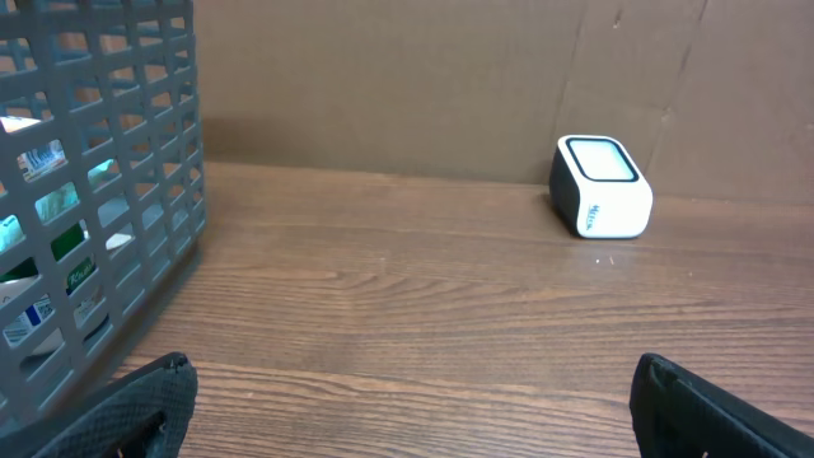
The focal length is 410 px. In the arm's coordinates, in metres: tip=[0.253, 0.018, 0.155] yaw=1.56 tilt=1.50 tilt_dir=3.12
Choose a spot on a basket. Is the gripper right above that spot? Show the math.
Basket: pixel (99, 71)
Spot straight below the gripper: below the image
Gap right in the image ≈ -0.173 m
Gap up in the image ≈ 0.175 m
Image right, in the arm's axes = (cos(yaw), sin(yaw)) = (cos(1.56), sin(1.56)) = (0.011, 1.000)
Image up, in the arm's axes = (-sin(yaw), cos(yaw)) = (-1.000, 0.011)
Move = gap right · image right + gap up · image up = -0.173 · (0.011, 1.000) + 0.175 · (-1.000, 0.011) = (-0.177, -0.171) m
Goal = tip + move = (0.253, 0.018) + (-0.177, -0.171) = (0.076, -0.153) m
Distance to move = √((-0.177)² + (-0.171)²) = 0.246 m
Lined up (within 0.02 m)? 0.246 ≥ 0.02, so no
